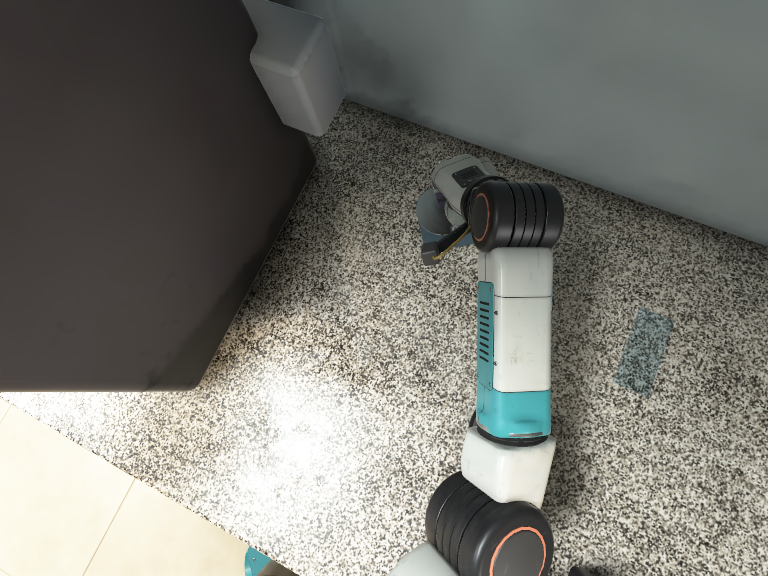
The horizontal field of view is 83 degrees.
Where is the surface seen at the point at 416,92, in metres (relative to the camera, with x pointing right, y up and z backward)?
(0.050, 0.301, -0.663)

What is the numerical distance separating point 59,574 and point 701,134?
2140mm

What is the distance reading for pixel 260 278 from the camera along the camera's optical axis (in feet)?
2.33

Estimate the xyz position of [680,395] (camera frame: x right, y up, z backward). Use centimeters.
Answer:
(41.8, -15.1, -60.7)

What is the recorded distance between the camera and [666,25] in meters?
0.41

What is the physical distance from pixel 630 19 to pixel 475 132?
29.1 centimetres

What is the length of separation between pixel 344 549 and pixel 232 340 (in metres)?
0.35

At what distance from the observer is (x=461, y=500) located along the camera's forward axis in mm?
422

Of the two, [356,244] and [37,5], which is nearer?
[37,5]

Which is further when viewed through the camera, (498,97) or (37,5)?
(498,97)

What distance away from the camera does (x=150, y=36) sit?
35.5 centimetres

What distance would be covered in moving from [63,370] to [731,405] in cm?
81.3

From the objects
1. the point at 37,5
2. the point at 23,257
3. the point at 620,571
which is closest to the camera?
the point at 37,5

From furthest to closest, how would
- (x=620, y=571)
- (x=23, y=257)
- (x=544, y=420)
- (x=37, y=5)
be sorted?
(x=620, y=571)
(x=544, y=420)
(x=23, y=257)
(x=37, y=5)

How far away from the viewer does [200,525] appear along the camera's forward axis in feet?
4.87

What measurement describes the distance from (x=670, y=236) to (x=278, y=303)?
619 millimetres

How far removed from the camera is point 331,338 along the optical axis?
674 millimetres

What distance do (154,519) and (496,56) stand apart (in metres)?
1.74

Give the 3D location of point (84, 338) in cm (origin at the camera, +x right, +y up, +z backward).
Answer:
(-29.0, -4.9, -41.7)

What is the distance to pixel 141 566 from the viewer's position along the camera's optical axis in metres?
1.47

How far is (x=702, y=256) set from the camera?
64.8cm

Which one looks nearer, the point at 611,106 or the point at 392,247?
the point at 611,106

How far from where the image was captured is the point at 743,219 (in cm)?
60.7
